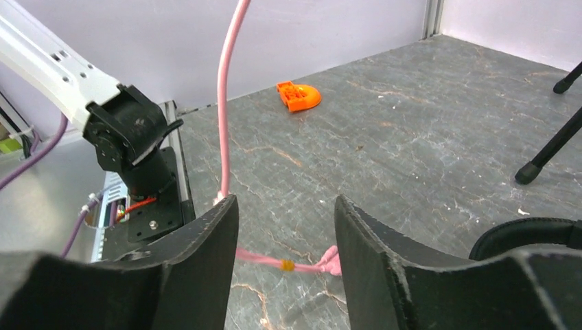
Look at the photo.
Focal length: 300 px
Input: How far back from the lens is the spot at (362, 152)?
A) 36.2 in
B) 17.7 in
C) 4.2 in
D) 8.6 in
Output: B
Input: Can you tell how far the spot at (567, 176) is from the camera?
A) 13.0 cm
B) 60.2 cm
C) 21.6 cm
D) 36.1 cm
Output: D
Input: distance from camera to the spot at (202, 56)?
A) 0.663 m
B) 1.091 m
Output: A
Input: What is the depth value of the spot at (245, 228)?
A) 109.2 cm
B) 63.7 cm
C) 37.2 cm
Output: C
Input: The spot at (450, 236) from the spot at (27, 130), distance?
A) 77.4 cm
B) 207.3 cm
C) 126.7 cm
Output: A
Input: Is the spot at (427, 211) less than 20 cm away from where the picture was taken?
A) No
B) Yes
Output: A
